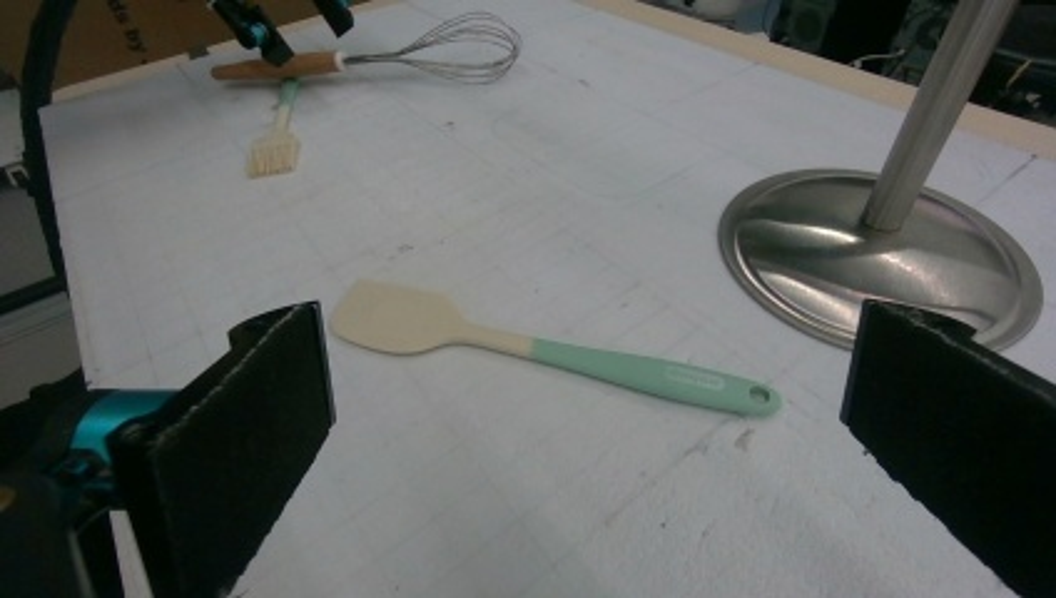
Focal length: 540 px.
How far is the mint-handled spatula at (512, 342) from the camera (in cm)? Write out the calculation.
True size ≈ 20.9 cm
Opposite edges: (336, 307), (779, 396)
Size in the image = √((779 − 336)² + (396 − 307)²) = 452 px
Depth = focal length × true size / size in the image = 540 × 20.9 / 452 = 25.0 cm
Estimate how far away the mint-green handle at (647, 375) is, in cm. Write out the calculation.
True size ≈ 10.3 cm
Opposite edges: (534, 349), (777, 405)
Size in the image = √((777 − 534)² + (405 − 349)²) = 249 px
Depth = focal length × true size / size in the image = 540 × 10.3 / 249 = 22.3 cm
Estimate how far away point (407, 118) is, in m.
0.421
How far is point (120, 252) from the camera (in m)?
0.324
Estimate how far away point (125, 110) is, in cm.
46.9
